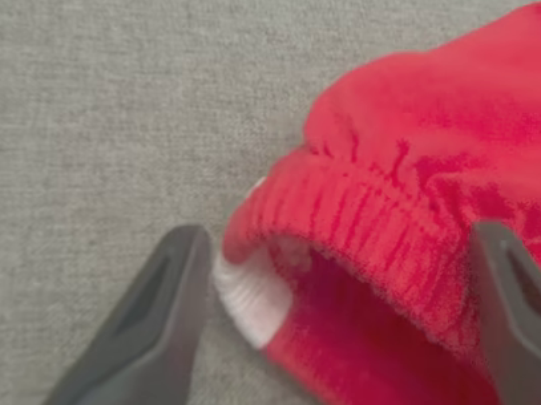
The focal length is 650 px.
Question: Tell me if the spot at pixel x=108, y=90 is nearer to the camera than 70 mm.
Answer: No

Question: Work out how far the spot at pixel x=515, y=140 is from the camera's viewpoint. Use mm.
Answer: 132 mm

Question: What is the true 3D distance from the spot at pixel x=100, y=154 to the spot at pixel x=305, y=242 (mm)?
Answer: 48 mm

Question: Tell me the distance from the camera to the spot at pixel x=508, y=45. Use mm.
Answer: 172 mm

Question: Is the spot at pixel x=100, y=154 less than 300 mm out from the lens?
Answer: Yes

